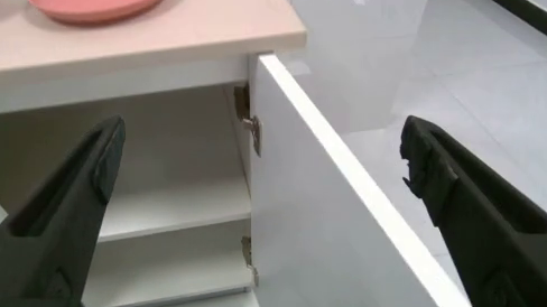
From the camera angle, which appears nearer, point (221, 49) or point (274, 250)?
point (221, 49)

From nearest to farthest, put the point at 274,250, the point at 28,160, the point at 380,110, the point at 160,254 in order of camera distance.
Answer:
the point at 274,250 → the point at 28,160 → the point at 160,254 → the point at 380,110

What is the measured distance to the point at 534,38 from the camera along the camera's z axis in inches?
65.30

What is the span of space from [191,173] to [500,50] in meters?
1.514

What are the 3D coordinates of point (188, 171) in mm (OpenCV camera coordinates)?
(-163, 35, 681)

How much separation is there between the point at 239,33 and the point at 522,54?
65.36 inches

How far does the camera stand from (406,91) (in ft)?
4.690

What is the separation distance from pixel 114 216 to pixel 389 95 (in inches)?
42.01

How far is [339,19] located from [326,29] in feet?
0.144

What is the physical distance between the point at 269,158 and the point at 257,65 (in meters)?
0.115

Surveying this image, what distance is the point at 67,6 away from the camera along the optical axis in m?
0.391

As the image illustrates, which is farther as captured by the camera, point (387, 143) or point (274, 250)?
point (387, 143)

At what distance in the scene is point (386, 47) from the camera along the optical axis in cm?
118.3

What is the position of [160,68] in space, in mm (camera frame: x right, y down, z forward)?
(-116, -86, 358)

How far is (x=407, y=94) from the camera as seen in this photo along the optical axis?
4.646ft

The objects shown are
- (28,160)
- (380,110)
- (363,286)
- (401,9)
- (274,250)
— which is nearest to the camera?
(363,286)

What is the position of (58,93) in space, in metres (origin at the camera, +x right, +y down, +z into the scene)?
(-0.218, -0.060, 0.345)

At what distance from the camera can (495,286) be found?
0.086 m

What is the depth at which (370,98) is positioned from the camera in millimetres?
1341

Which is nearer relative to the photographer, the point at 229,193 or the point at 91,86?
the point at 91,86

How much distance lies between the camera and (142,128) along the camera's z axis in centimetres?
74.6

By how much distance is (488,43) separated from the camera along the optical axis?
64.19 inches

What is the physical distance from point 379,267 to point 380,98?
116.7cm
